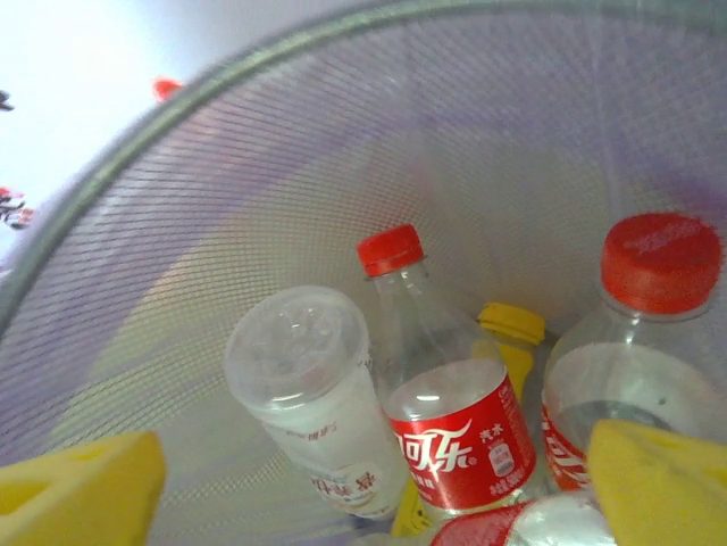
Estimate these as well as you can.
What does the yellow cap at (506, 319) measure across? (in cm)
Just about 1.8 cm.
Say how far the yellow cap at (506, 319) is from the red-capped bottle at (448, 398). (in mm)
That's roughly 107 mm.
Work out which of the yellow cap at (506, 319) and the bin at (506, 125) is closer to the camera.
Closer: the bin
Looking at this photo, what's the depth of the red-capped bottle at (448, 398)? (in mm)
About 188 mm.
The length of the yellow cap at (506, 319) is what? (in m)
I'd say 0.040 m.
